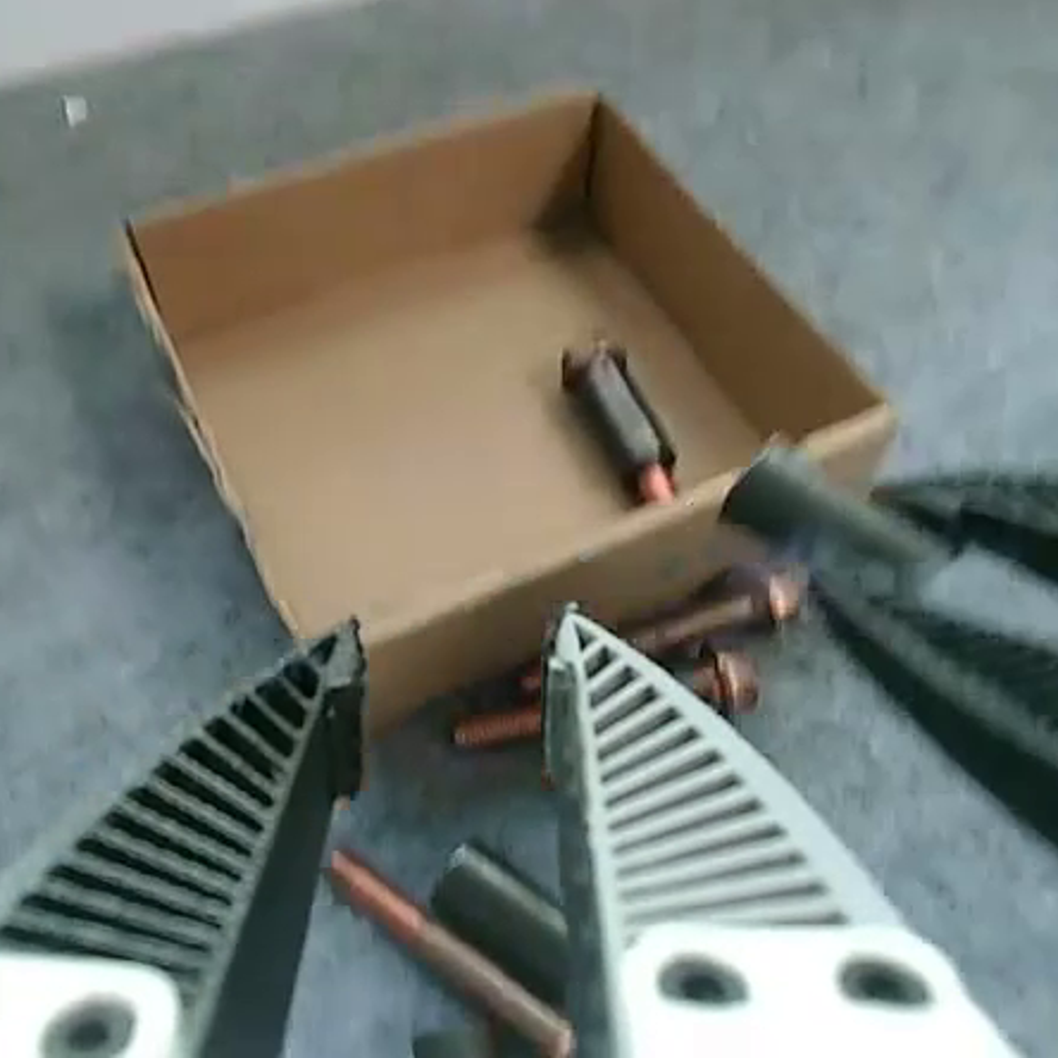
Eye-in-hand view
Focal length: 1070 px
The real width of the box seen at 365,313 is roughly 163 mm.
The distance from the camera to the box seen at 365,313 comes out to 351 mm.
